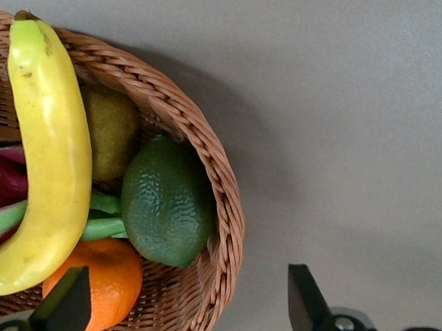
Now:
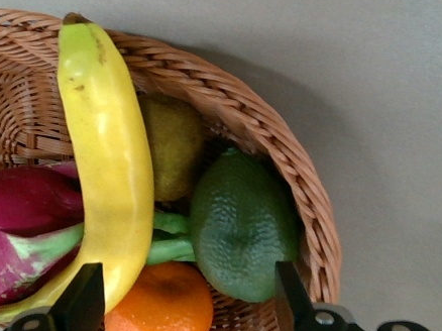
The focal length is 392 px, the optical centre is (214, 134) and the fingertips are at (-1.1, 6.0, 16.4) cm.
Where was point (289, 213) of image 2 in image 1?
[204, 189]
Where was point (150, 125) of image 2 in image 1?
[90, 111]
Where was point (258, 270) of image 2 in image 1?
[176, 236]
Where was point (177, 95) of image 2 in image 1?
[115, 87]
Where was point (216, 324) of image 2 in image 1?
[146, 294]
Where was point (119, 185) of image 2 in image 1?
[60, 161]
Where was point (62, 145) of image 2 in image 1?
[9, 131]
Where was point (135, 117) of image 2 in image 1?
[77, 103]
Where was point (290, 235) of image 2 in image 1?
[204, 208]
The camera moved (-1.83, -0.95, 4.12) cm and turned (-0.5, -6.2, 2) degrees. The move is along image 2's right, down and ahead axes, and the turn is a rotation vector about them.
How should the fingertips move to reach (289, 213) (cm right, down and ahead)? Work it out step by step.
Match in image 1: (204, 189)
Lens distortion: small
Corrected for the turn = (204, 189) rotated by (0.5, 6.2, -2) degrees = (248, 185)
Disparity in x = 248 - 289 = -41 px
Pixels from centre = 248 - 214 = 34 px
Depth = (focal length · move right - pixels from centre · move ahead) / disparity = (392 · (-1.83) - 34 · 4.12) / (-41) = (-717.36 - 140.08) / (-41) = -857.44 / (-41) = 20.9 cm
Right of the camera = (x - centre x) · depth / focal length = (289 - 214) · 20.9 / 392 = 4.0 cm
Down from the camera = (y - centre y) · depth / focal length = (213 - 134) · 20.9 / 392 = 4.2 cm
From the fingertips = (right, down, depth) - fingertips = (4.0, 4.2, 20.9) - (-1.1, 6.0, 16.4) = (5.1, -1.8, 4.5) cm
Between the fingers? no
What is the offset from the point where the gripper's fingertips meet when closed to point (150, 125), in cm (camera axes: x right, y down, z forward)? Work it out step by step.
Match in image 1: (90, 111)
Lens distortion: small, but there's too little parallax to triangulate reliably
Depth by eye ≈ 22.9 cm
Right of the camera = (x - centre x) · depth / focal length = (150 - 214) · 22.9 / 392 = -3.7 cm
Down from the camera = (y - centre y) · depth / focal length = (125 - 134) · 22.9 / 392 = -0.5 cm
From the fingertips = (right, down, depth) - fingertips = (-3.7, -0.5, 22.9) - (-1.1, 6.0, 16.4) = (-2.6, -6.5, 6.5) cm
Between the fingers? no
